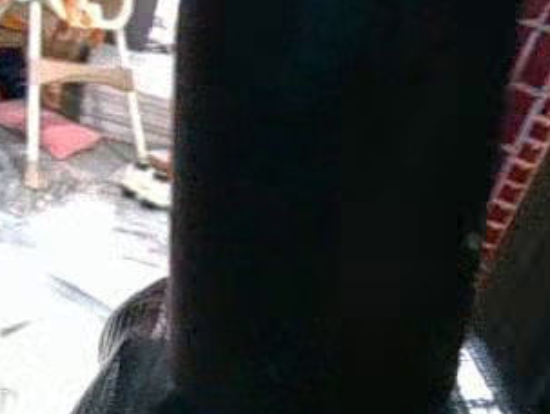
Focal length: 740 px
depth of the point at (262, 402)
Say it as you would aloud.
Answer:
Fifty-nine millimetres.
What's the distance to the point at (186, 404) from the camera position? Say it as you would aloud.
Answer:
Sixty-two millimetres.
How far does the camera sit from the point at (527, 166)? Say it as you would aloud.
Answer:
Six hundred eighteen millimetres.
